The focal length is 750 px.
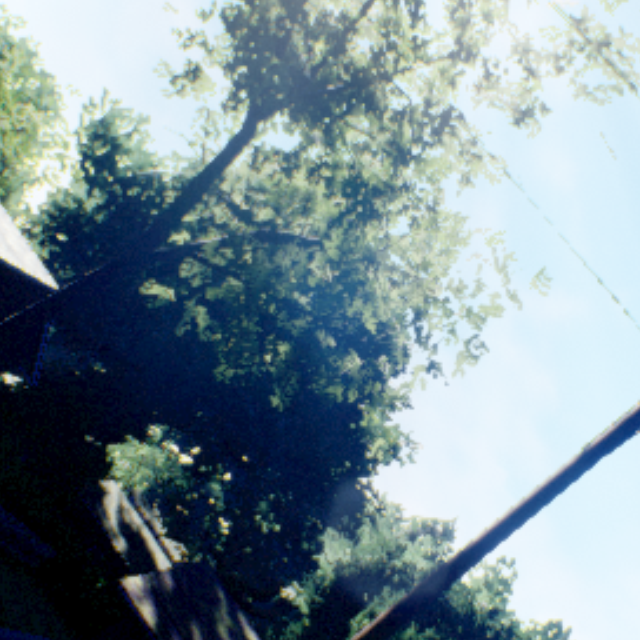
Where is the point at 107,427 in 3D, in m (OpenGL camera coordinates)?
(-12.25, -6.45, -45.98)

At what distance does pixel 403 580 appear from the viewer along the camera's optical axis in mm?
56440

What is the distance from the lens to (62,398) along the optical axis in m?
46.3

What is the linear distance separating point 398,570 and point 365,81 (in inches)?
2005

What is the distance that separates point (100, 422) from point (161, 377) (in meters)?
5.92

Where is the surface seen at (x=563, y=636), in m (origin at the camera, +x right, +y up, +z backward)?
(19.86, -25.71, -57.52)

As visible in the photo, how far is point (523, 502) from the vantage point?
7.71 m

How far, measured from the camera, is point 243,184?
39.9 m

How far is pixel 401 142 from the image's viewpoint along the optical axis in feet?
46.9

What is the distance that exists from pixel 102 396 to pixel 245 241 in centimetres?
3146

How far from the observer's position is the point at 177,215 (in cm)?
1734

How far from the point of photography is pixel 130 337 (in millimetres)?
40714

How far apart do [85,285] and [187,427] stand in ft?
119

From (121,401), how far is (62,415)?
174 inches

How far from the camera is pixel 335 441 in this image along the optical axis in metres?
47.6

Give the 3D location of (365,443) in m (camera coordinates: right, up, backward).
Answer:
(3.23, -8.21, -49.12)

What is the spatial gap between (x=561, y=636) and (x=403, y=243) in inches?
1917

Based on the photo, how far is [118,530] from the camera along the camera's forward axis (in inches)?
1965
